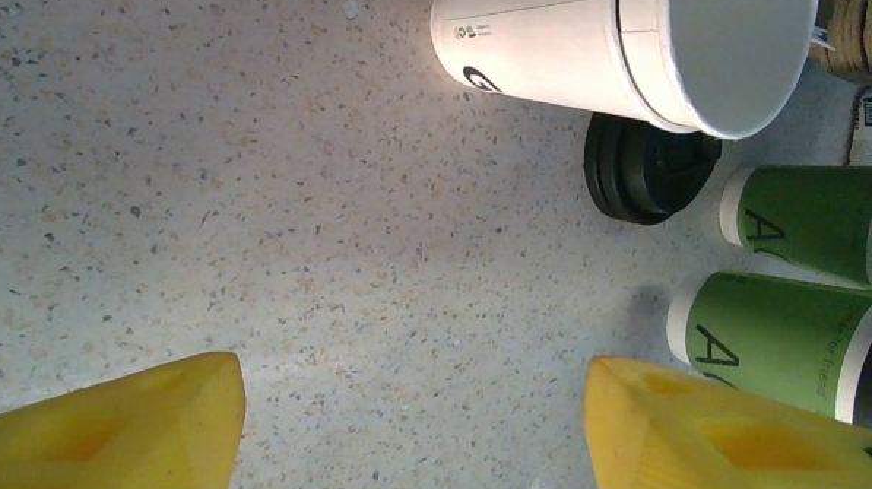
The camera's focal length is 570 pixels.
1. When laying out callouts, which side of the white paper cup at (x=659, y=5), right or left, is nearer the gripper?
left
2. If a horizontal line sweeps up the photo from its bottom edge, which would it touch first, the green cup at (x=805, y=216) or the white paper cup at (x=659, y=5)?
the green cup
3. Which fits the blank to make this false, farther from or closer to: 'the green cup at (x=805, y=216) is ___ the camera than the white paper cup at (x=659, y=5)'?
closer to
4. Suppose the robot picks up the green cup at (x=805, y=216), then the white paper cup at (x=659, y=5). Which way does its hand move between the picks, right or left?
left
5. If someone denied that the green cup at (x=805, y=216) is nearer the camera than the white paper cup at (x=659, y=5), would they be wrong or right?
right
